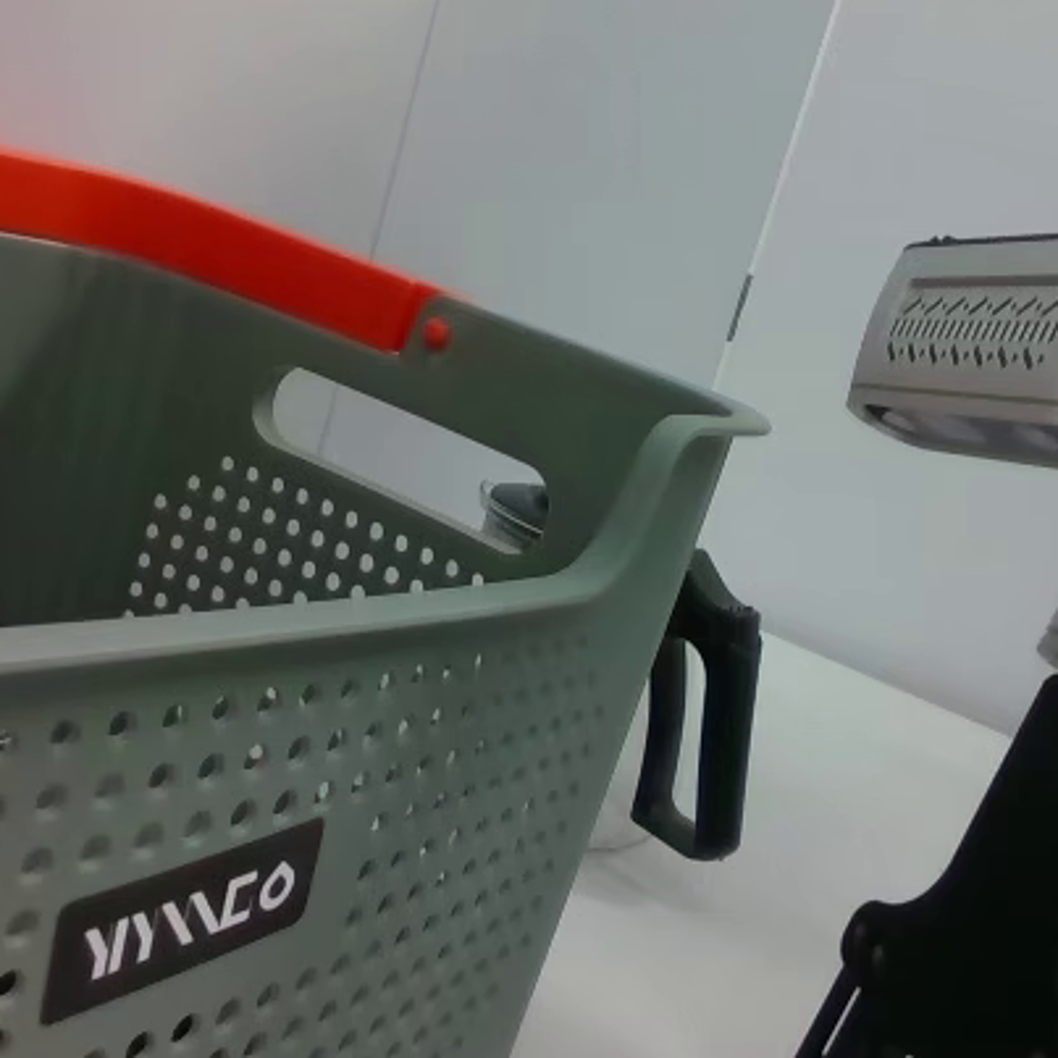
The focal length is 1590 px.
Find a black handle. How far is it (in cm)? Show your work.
Pixel: (707, 620)
Endpoints: (682, 855), (719, 579)
Size in pixels = √((719 − 682)² + (855 − 579)²) = 278 px
Actual size ≈ 10.0 cm
Distance = focal length × actual size ÷ size in pixels = 1590 × 10.0 ÷ 278 = 57.2 cm
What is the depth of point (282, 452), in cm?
49.4
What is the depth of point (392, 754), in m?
0.30
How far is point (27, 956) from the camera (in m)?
0.24
